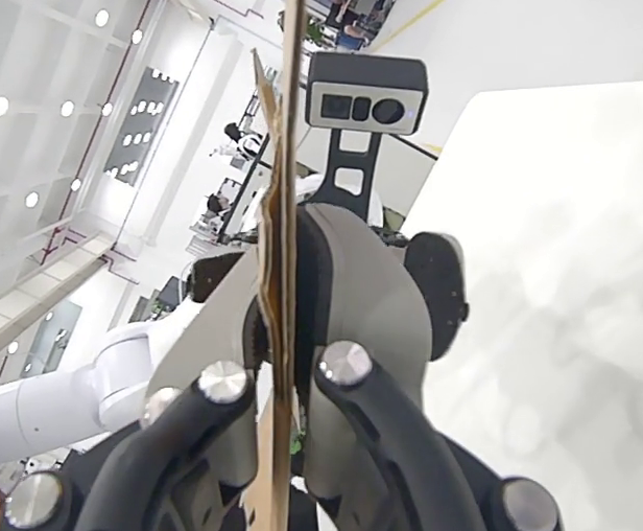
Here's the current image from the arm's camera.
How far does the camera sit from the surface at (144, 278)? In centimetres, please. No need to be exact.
659 centimetres
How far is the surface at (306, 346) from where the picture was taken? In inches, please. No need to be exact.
4 inches
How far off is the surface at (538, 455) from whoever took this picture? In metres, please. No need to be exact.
0.35 metres
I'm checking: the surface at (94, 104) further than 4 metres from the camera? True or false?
true
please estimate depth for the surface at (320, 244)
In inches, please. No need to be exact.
4 inches
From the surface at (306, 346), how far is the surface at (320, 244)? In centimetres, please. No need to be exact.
2 centimetres
